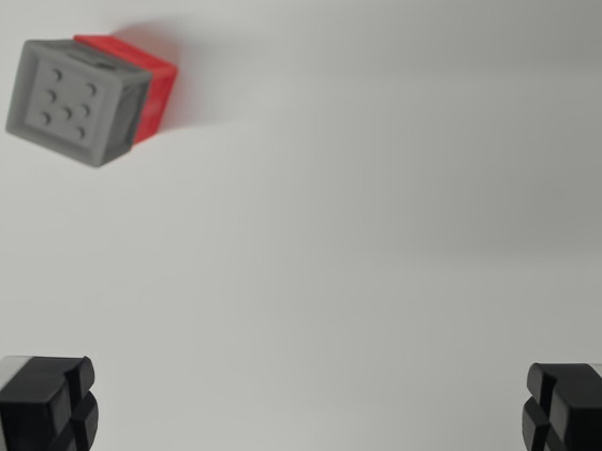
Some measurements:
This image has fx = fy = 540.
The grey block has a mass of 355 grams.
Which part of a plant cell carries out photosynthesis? The chloroplast carries out photosynthesis in a plant cell.
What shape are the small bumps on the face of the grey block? Round
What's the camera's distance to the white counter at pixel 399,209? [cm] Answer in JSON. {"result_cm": 42.2}
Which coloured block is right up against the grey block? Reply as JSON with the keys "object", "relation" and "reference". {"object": "red block", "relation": "next to", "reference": "grey block"}
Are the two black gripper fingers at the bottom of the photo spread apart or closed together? Spread apart
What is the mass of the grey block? The grey block has a mass of 355 grams.
